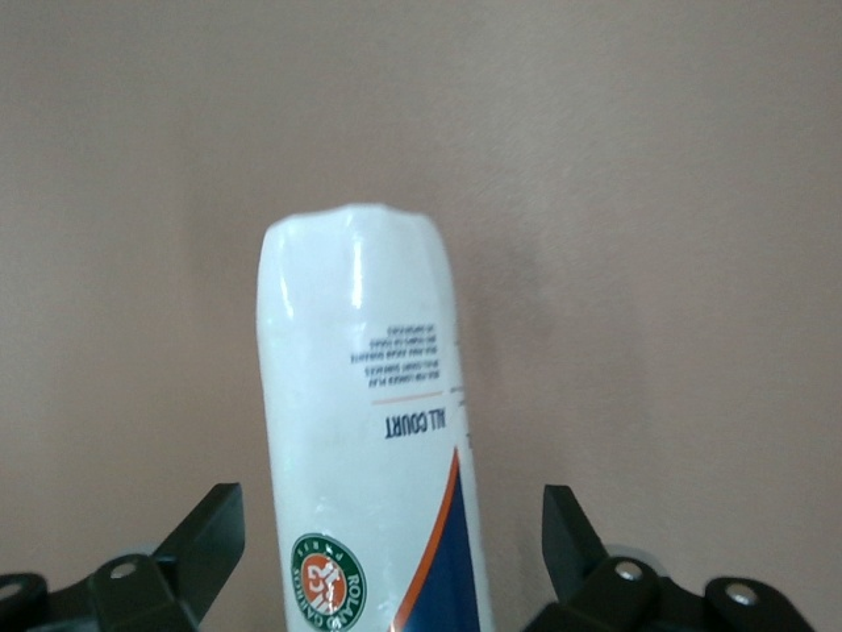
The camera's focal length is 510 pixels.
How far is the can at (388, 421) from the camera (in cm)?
17.1
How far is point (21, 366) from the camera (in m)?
0.251
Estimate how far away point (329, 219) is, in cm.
16.0
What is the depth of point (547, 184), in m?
0.220
